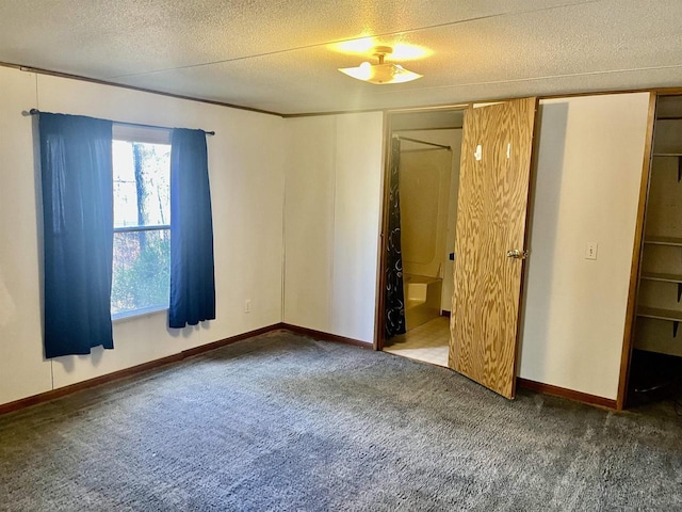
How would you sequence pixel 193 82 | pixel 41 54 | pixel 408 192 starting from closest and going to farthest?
pixel 41 54 < pixel 193 82 < pixel 408 192

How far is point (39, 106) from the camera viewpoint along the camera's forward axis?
314 centimetres

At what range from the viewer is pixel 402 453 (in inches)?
111

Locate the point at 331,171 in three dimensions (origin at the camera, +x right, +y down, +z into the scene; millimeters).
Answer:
(-85, -791, 4727)

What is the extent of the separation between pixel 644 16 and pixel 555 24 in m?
0.30

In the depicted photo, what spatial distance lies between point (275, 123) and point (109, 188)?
189cm

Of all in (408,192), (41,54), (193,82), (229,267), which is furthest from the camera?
(408,192)

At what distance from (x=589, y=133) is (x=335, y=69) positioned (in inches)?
71.4

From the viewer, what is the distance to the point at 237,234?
460cm

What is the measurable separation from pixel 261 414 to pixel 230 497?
2.84 feet

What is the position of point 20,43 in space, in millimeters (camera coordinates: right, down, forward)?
(-1569, -1041, 2480)

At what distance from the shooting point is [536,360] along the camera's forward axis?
3.78 m

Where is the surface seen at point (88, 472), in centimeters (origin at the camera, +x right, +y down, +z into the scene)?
(-127, 109, 255)

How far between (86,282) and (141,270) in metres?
0.57

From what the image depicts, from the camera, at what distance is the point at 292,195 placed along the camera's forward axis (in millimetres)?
5004

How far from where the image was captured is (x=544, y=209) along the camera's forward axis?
364 cm

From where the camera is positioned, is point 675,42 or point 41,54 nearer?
point 675,42

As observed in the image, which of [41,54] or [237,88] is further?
[237,88]

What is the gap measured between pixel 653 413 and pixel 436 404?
1.47 meters

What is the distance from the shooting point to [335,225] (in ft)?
15.7

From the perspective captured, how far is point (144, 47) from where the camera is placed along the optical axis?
2.51 metres

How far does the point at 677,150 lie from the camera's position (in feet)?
14.5

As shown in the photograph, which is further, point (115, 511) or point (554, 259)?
point (554, 259)
